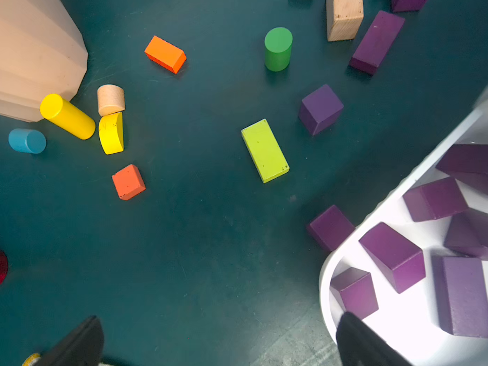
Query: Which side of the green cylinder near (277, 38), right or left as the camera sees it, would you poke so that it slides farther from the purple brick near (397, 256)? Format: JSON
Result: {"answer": "right"}
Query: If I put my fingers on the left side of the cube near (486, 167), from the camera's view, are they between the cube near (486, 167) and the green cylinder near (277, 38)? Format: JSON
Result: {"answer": "yes"}
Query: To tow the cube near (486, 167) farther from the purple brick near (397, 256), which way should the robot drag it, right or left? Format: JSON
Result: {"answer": "right"}
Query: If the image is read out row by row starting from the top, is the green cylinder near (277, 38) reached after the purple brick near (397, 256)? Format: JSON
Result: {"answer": "no"}
